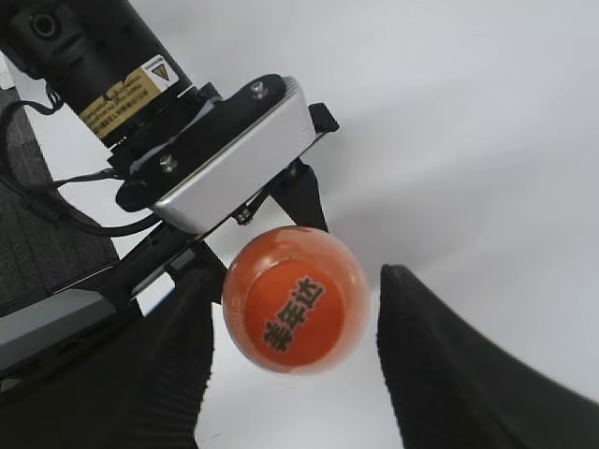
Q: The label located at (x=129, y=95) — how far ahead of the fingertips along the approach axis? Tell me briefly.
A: Still 0.122 m.
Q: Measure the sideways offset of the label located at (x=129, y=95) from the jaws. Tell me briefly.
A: Roughly 0.077 m left for the label located at (x=129, y=95).
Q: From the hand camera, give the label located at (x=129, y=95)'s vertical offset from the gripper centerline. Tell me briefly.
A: Approximately 0.031 m up.
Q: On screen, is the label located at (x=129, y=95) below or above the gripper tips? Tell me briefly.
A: The label located at (x=129, y=95) appears above the gripper tips in the picture.
